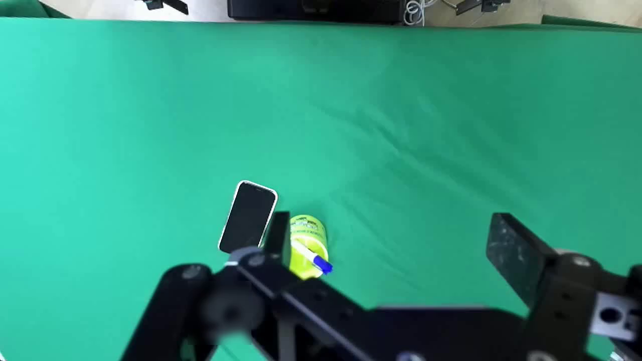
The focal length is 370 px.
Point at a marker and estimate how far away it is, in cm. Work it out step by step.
Location: (313, 257)
Endpoints: (295, 241), (331, 272)
Size in pixels = √((331 - 295)² + (272 - 241)²) = 48 px
Physical size ≈ 8.1 cm
Depth = focal length × physical size / size in pixels = 370 × 8.1 / 48 = 62.4 cm
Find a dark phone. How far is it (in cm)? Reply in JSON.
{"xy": [255, 197], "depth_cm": 67.3}
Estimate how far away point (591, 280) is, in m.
0.11
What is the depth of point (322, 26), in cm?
59.9
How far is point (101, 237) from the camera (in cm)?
69.9
